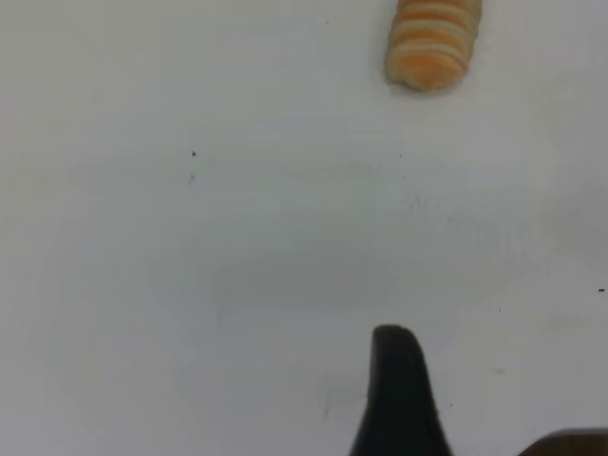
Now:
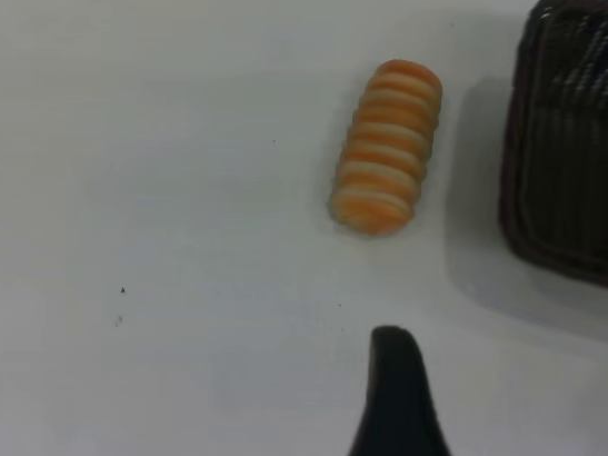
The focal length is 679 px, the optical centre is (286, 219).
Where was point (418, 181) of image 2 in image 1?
[471, 40]
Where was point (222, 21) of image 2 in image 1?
out of view
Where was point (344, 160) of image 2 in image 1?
[396, 25]
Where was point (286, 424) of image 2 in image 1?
[355, 258]
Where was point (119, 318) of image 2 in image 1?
[192, 175]
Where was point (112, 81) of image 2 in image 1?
out of view
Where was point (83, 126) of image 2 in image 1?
[149, 17]
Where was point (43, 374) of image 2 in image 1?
[125, 223]
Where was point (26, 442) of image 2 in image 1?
[112, 279]
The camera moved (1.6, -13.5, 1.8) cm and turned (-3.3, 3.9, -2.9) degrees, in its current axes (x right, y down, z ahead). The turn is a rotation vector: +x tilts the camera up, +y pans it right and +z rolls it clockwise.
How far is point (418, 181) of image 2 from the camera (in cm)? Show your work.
Same point in image 1: (471, 40)
Lens distortion: small
With the camera's turn undone = (471, 40) rotated by (3.3, -3.9, 2.9) degrees = (435, 9)
Disparity in y = 9 - 181 = -172 px
Pixels from centre = 9 - 219 = -210 px
Depth = (focal length * move down - pixels from centre * move ahead) / disparity = (679 * (-13.5) - (-210) * 1.8) / (-172) = (-9166.5 - (-378)) / (-172) = -8788.5 / (-172) = 51.1 cm
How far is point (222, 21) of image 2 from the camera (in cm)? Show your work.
Same point in image 1: out of view, so can't triangulate
Depth ≈ 58.3 cm
